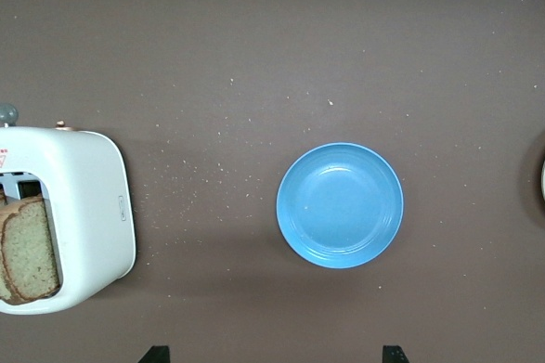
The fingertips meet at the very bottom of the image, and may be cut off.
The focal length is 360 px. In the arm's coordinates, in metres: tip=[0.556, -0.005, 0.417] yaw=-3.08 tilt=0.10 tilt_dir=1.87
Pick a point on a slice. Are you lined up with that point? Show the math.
Slice: at (28, 262)
Where the gripper would land: (287, 208)
Error right in the picture ≈ -0.275 m
Error up in the picture ≈ -0.020 m
Picture right, in the arm's axes = (cos(yaw), sin(yaw)) = (cos(-3.08), sin(-3.08)) = (-0.998, -0.062)
Picture up, in the arm's axes = (-sin(yaw), cos(yaw)) = (0.062, -0.998)
Move = error right × picture right + error up × picture up = -0.275 × (-0.998, -0.062) + (-0.020) × (0.062, -0.998) = (0.273, 0.037) m
Target = tip + move = (0.556, -0.005) + (0.273, 0.037) = (0.829, 0.032) m
Length of the move = √(0.273² + 0.037²) = 0.275 m
Lined up (within 0.02 m)? 0.275 ≥ 0.02, so no
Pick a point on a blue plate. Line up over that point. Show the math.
Blue plate: at (339, 199)
Where the gripper would land: (287, 208)
Error right in the picture ≈ 0.083 m
Error up in the picture ≈ 0.013 m
Picture right, in the arm's axes = (cos(yaw), sin(yaw)) = (cos(-3.08), sin(-3.08)) = (-0.998, -0.062)
Picture up, in the arm's axes = (-sin(yaw), cos(yaw)) = (0.062, -0.998)
Move = error right × picture right + error up × picture up = 0.083 × (-0.998, -0.062) + 0.013 × (0.062, -0.998) = (-0.082, -0.018) m
Target = tip + move = (0.556, -0.005) + (-0.082, -0.018) = (0.474, -0.023) m
Length of the move = √((-0.082)² + (-0.018)²) = 0.084 m
Lined up before moving (within 0.02 m)? 0.084 ≥ 0.02, so no
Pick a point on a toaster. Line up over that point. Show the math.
Toaster: at (65, 164)
Where the gripper would land: (287, 208)
Error right in the picture ≈ -0.253 m
Error up in the picture ≈ 0.081 m
Picture right, in the arm's axes = (cos(yaw), sin(yaw)) = (cos(-3.08), sin(-3.08)) = (-0.998, -0.062)
Picture up, in the arm's axes = (-sin(yaw), cos(yaw)) = (0.062, -0.998)
Move = error right × picture right + error up × picture up = -0.253 × (-0.998, -0.062) + 0.081 × (0.062, -0.998) = (0.258, -0.065) m
Target = tip + move = (0.556, -0.005) + (0.258, -0.065) = (0.814, -0.070) m
Length of the move = √(0.258² + (-0.065)²) = 0.266 m
Lined up before moving (within 0.02 m)? 0.266 ≥ 0.02, so no
